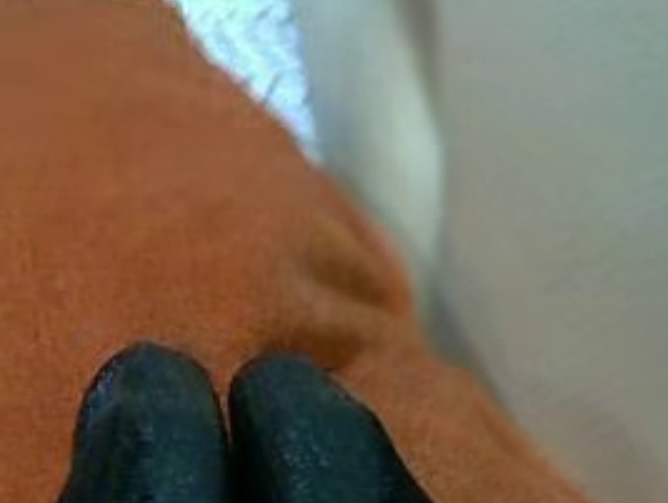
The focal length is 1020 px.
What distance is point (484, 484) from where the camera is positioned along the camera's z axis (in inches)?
5.54

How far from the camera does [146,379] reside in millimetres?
81

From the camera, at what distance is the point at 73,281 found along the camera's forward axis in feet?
0.448

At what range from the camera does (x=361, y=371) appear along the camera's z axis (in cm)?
14.0

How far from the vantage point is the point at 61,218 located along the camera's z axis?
15.0 centimetres

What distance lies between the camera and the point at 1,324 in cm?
13.4

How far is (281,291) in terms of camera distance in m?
0.139

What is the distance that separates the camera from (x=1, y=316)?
135 mm
